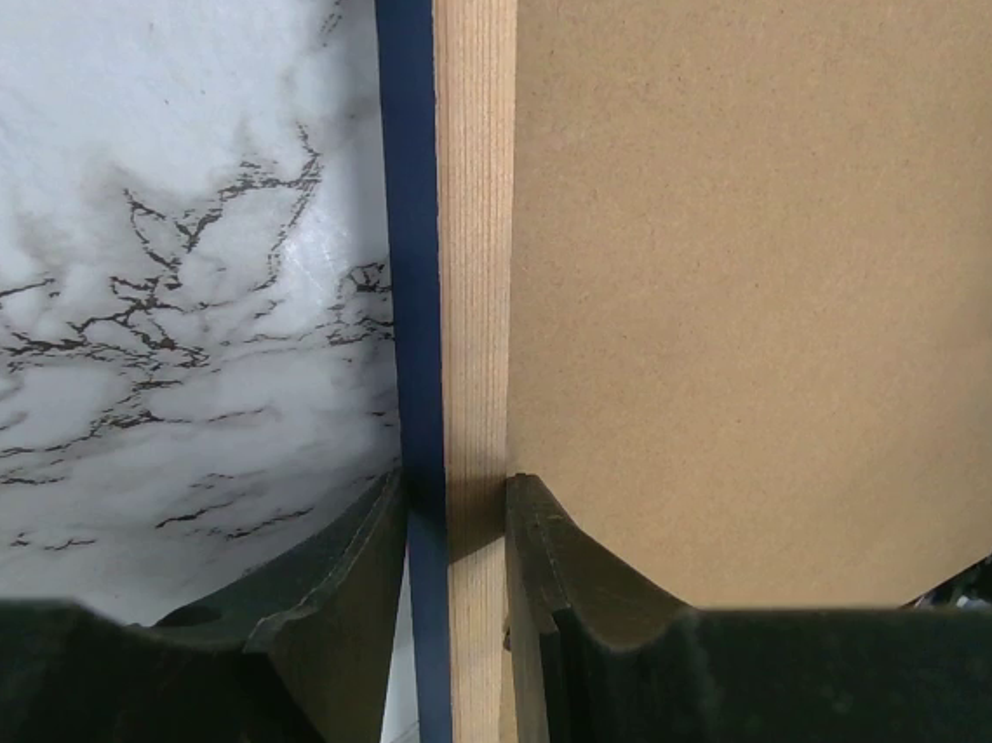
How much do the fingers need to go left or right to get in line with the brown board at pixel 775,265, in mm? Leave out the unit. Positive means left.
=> -85
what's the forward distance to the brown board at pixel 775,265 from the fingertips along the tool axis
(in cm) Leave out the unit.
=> 6.7
